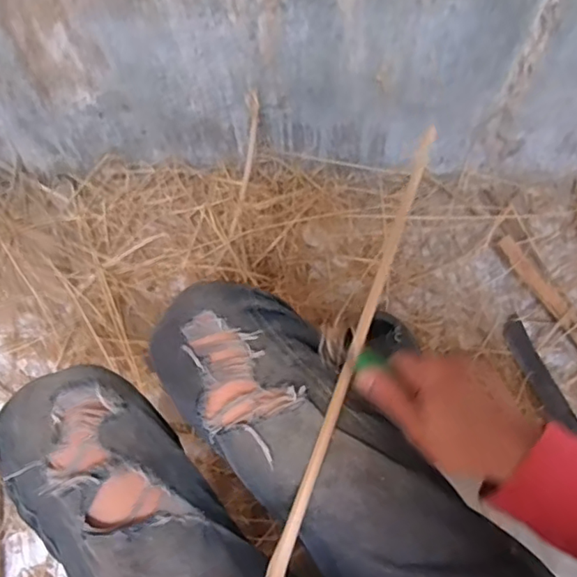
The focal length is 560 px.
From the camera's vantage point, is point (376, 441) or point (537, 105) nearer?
point (376, 441)

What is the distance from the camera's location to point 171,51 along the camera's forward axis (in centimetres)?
89.6

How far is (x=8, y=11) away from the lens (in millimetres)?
848

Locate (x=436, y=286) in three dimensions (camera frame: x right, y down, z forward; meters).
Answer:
(0.261, 0.007, 0.975)

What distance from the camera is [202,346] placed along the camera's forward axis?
1.440 feet

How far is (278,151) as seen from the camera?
1.032 metres

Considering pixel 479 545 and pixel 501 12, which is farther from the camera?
pixel 501 12

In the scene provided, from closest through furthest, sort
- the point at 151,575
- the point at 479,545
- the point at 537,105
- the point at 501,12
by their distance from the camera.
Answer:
1. the point at 151,575
2. the point at 479,545
3. the point at 501,12
4. the point at 537,105

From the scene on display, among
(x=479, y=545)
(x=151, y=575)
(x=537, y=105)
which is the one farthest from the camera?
(x=537, y=105)

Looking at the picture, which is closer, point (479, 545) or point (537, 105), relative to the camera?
point (479, 545)

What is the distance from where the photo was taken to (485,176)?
107.2cm

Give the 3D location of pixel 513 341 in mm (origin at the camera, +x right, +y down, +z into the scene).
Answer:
(380, 97, 914)

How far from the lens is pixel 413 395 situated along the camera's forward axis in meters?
0.432

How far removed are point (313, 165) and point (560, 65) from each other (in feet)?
1.363

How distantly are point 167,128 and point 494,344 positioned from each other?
2.158ft

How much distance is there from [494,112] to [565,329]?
373 millimetres

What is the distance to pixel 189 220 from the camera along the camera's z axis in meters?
1.074

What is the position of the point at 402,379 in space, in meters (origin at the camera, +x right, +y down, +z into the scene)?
(0.094, 0.077, 0.439)

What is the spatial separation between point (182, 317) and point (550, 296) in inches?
27.44

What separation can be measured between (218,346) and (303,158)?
68.4 centimetres

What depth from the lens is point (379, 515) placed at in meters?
0.405

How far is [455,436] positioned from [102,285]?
737mm

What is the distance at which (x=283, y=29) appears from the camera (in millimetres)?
851
